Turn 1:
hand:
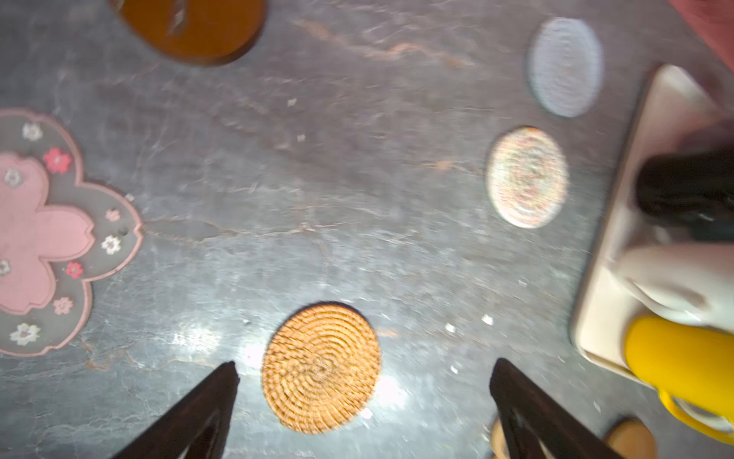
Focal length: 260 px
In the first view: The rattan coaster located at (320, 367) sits 16.1cm from the gripper's fingertips.
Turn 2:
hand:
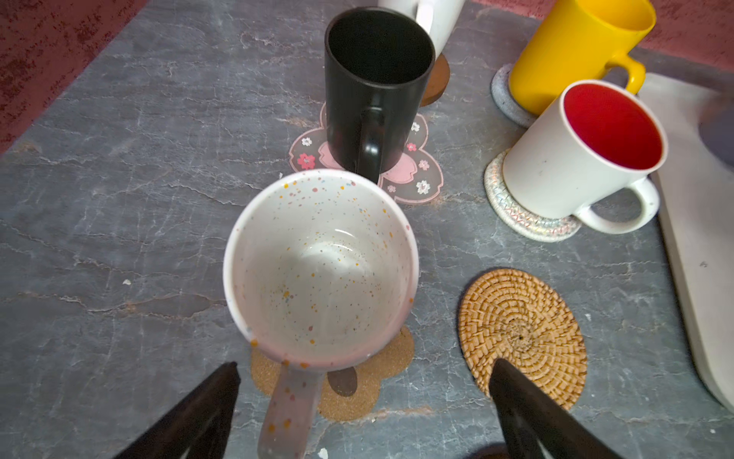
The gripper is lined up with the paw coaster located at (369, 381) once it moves 0.5cm right and 9.0cm down.
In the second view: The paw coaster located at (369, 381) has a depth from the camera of 18.7cm.
